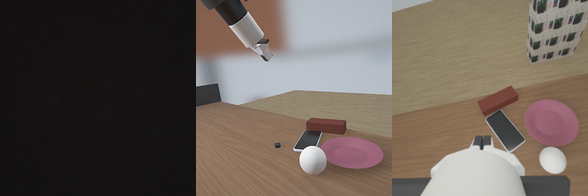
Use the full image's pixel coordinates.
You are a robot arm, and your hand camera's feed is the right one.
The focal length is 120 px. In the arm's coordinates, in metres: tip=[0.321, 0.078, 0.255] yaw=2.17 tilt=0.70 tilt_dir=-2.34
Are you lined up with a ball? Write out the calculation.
Ball: at (552, 160)
Spot straight below the gripper: (505, 166)
Offset right in the image ≈ 0.124 m
Offset up in the image ≈ 0.006 m
Image right, in the arm's axes = (cos(yaw), sin(yaw)) = (cos(2.17), sin(2.17)) = (-0.564, 0.826)
Image up, in the arm's axes = (-sin(yaw), cos(yaw)) = (-0.826, -0.564)
Move = offset right × image right + offset up × image up = 0.124 × (-0.564, 0.826) + 0.006 × (-0.826, -0.564) = (-0.075, 0.099) m
New position = tip + move = (0.321, 0.078) + (-0.075, 0.099) = (0.246, 0.177) m
Length of the move = √((-0.075)² + 0.099²) = 0.124 m
Lined up (within 0.02 m)? 0.124 ≥ 0.02, so no
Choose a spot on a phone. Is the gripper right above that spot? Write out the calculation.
Phone: at (505, 131)
Spot straight below the gripper: (505, 166)
Offset right in the image ≈ 0.008 m
Offset up in the image ≈ 0.109 m
Image right, in the arm's axes = (cos(yaw), sin(yaw)) = (cos(2.17), sin(2.17)) = (-0.564, 0.826)
Image up, in the arm's axes = (-sin(yaw), cos(yaw)) = (-0.826, -0.564)
Move = offset right × image right + offset up × image up = 0.008 × (-0.564, 0.826) + 0.109 × (-0.826, -0.564) = (-0.095, -0.055) m
New position = tip + move = (0.321, 0.078) + (-0.095, -0.055) = (0.226, 0.023) m
Length of the move = √((-0.095)² + (-0.055)²) = 0.110 m
Lined up (within 0.02 m)? 0.110 ≥ 0.02, so no
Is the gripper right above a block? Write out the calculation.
Block: at (498, 101)
Spot straight below the gripper: (505, 166)
Offset right in the image ≈ -0.009 m
Offset up in the image ≈ 0.216 m
Image right, in the arm's axes = (cos(yaw), sin(yaw)) = (cos(2.17), sin(2.17)) = (-0.564, 0.826)
Image up, in the arm's axes = (-sin(yaw), cos(yaw)) = (-0.826, -0.564)
Move = offset right × image right + offset up × image up = -0.009 × (-0.564, 0.826) + 0.216 × (-0.826, -0.564) = (-0.173, -0.129) m
New position = tip + move = (0.321, 0.078) + (-0.173, -0.129) = (0.148, -0.051) m
Length of the move = √((-0.173)² + (-0.129)²) = 0.216 m
Lined up (within 0.02 m)? 0.216 ≥ 0.02, so no
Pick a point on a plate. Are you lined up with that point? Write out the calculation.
Plate: at (551, 122)
Spot straight below the gripper: (505, 166)
Offset right in the image ≈ 0.165 m
Offset up in the image ≈ 0.127 m
Image right, in the arm's axes = (cos(yaw), sin(yaw)) = (cos(2.17), sin(2.17)) = (-0.564, 0.826)
Image up, in the arm's axes = (-sin(yaw), cos(yaw)) = (-0.826, -0.564)
Move = offset right × image right + offset up × image up = 0.165 × (-0.564, 0.826) + 0.127 × (-0.826, -0.564) = (-0.198, 0.065) m
New position = tip + move = (0.321, 0.078) + (-0.198, 0.065) = (0.123, 0.143) m
Length of the move = √((-0.198)² + 0.065²) = 0.208 m
Lined up (within 0.02 m)? 0.208 ≥ 0.02, so no
